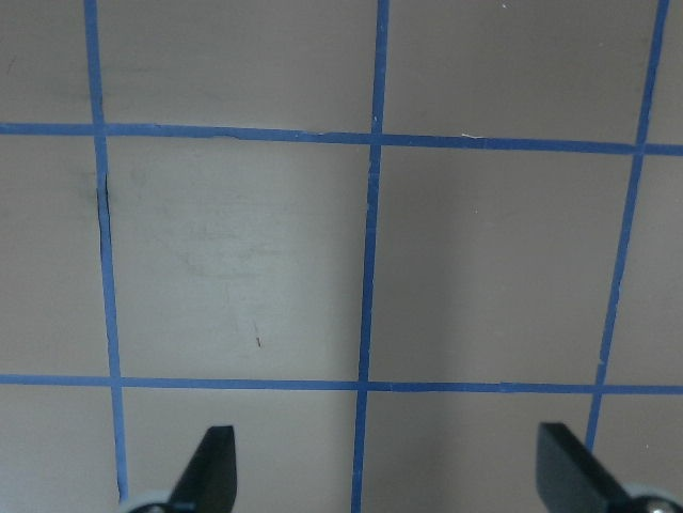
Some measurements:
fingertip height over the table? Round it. 30 centimeters.
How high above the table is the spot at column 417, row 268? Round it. 0 centimeters.
